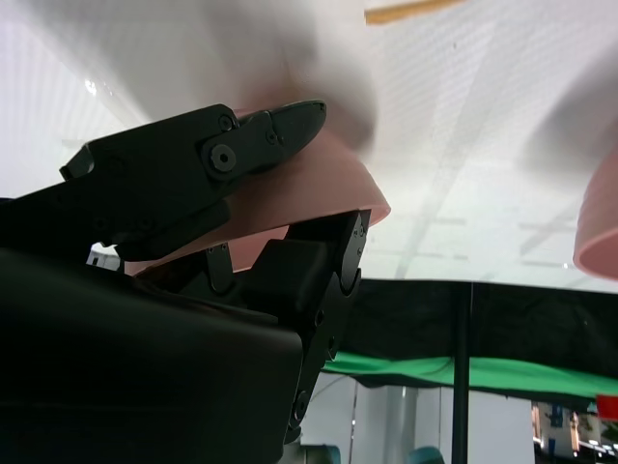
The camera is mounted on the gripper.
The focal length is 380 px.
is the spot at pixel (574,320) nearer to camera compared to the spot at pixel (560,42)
no
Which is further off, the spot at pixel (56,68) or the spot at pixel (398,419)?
the spot at pixel (398,419)
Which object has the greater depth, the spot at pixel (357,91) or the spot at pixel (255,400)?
the spot at pixel (357,91)
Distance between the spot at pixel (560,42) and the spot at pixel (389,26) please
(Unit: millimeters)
about 61 millimetres
